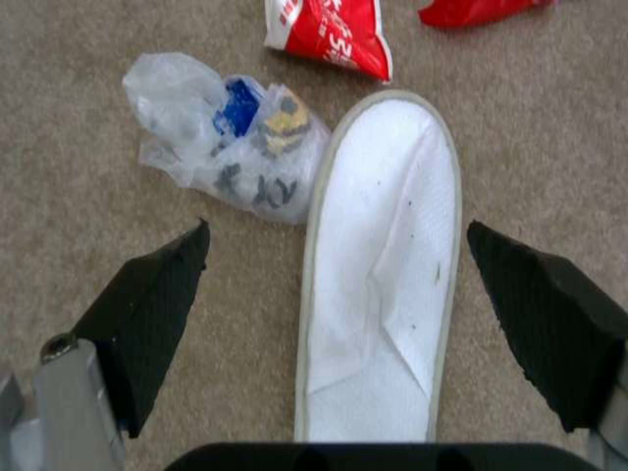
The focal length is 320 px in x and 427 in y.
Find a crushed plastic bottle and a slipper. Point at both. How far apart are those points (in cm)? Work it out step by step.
Crushed plastic bottle: pixel (229, 143), depth ≈ 22.0 cm
Slipper: pixel (383, 274), depth ≈ 20.1 cm
Difference in the image plane ≈ 12.3 cm
Depth difference = 22.0 - 20.1 = 1.9 cm
Straight-line distance = √(difference in the image plane² + depth difference²) = √(12.3² + 1.9²) = 12.4 cm
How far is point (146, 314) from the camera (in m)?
0.077
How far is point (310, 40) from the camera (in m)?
0.250
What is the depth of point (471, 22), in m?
0.283
